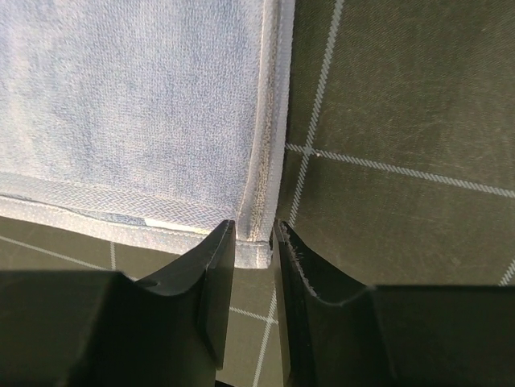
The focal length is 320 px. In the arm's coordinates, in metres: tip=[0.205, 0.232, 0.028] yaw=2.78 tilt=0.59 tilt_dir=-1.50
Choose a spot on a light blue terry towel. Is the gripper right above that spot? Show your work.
Light blue terry towel: at (143, 108)
Spot straight below the gripper: (259, 220)
Error right in the picture ≈ -0.060 m
Error up in the picture ≈ 0.054 m
Picture right, in the arm's axes = (cos(yaw), sin(yaw)) = (cos(2.78), sin(2.78)) = (-0.935, 0.354)
Picture up, in the arm's axes = (-sin(yaw), cos(yaw)) = (-0.354, -0.935)
Move = error right · picture right + error up · picture up = -0.060 · (-0.935, 0.354) + 0.054 · (-0.354, -0.935) = (0.037, -0.072) m
Target = tip + move = (0.205, 0.232) + (0.037, -0.072) = (0.242, 0.160) m
Distance to move = √(0.037² + (-0.072)²) = 0.081 m
Lined up (within 0.02 m)? 0.081 ≥ 0.02, so no
